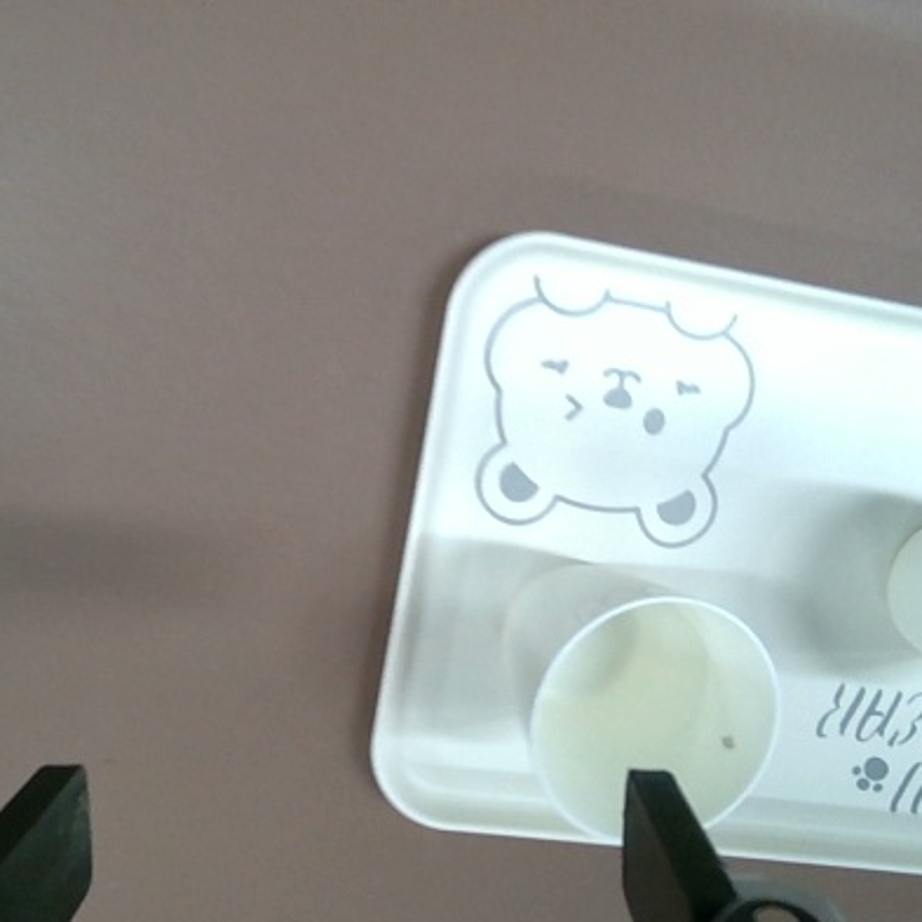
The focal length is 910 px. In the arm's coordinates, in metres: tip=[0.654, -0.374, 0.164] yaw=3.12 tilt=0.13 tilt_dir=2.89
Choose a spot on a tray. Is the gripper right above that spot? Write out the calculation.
Tray: at (442, 582)
Spot straight below the gripper: (328, 590)
Offset right in the picture ≈ 0.042 m
Offset up in the picture ≈ 0.001 m
Picture right, in the arm's axes = (cos(yaw), sin(yaw)) = (cos(3.12), sin(3.12)) = (-1.000, 0.022)
Picture up, in the arm's axes = (-sin(yaw), cos(yaw)) = (-0.022, -1.000)
Move = offset right × picture right + offset up × picture up = 0.042 × (-1.000, 0.022) + 0.001 × (-0.022, -1.000) = (-0.042, 0.000) m
Goal = tip + move = (0.654, -0.374) + (-0.042, 0.000) = (0.612, -0.374) m
Distance to move = √((-0.042)² + 0.000²) = 0.042 m
Lined up (within 0.02 m)? 0.042 ≥ 0.02, so no
